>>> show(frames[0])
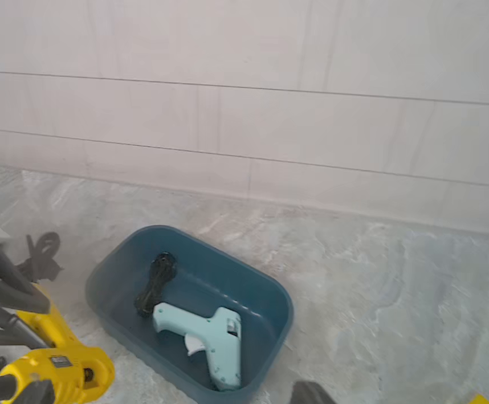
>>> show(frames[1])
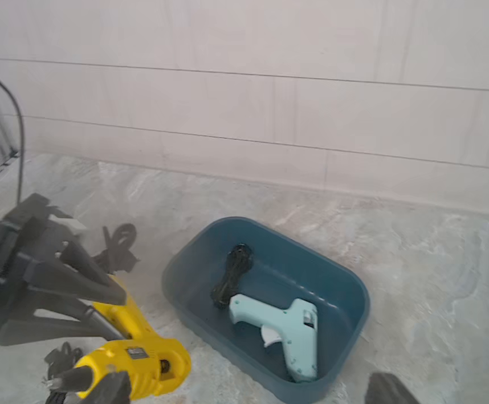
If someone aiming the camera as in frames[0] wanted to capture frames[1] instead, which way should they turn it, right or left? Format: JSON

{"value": "left"}

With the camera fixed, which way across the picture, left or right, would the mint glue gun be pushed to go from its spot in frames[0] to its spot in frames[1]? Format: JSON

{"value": "right"}

